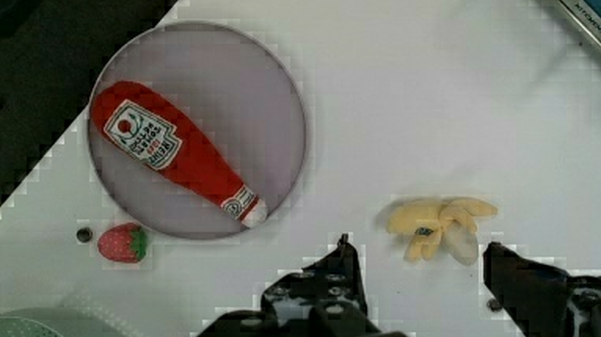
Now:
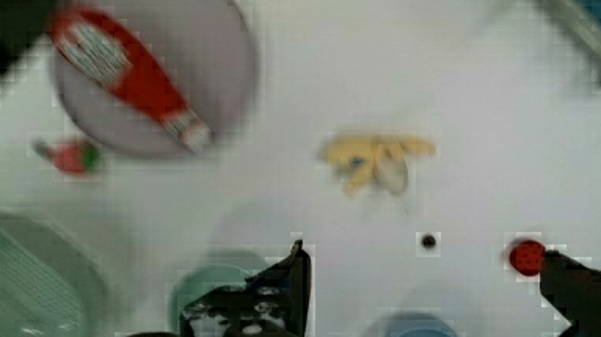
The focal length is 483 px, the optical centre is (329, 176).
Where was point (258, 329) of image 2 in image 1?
on the gripper
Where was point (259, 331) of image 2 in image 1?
on the gripper
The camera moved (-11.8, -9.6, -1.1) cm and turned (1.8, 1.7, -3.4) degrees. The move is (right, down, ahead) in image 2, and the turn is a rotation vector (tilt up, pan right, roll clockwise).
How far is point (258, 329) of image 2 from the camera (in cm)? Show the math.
Match in image 1: it moves with the camera, so can't triangulate
Depth: about 9.8 cm
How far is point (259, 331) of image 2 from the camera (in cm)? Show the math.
Match in image 1: it moves with the camera, so can't triangulate
Depth: about 9.8 cm
